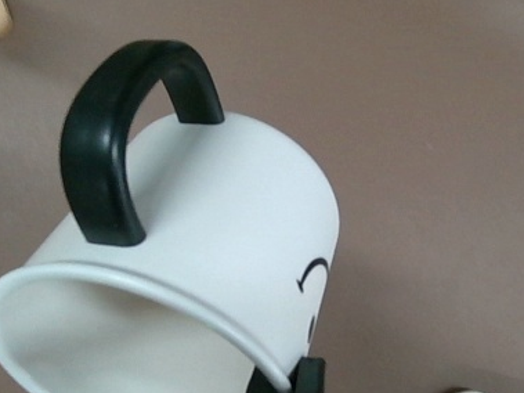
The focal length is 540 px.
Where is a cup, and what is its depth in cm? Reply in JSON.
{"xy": [177, 281], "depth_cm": 12.3}
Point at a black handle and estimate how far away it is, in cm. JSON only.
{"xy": [104, 108], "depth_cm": 11.7}
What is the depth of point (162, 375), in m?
0.188
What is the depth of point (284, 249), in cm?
15.3
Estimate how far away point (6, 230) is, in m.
0.432
